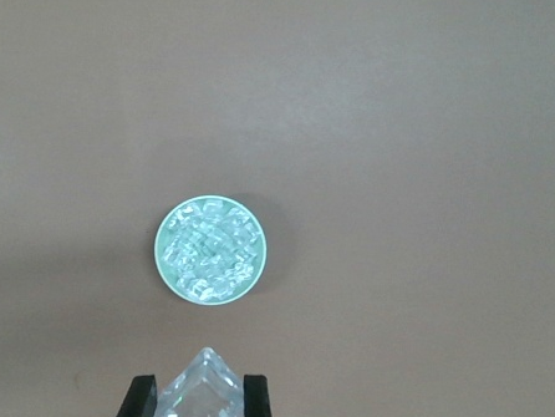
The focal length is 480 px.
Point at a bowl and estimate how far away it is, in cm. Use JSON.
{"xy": [161, 252], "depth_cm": 59.3}
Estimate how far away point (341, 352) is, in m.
0.654
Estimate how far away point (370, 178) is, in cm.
62.1
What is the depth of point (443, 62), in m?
0.600
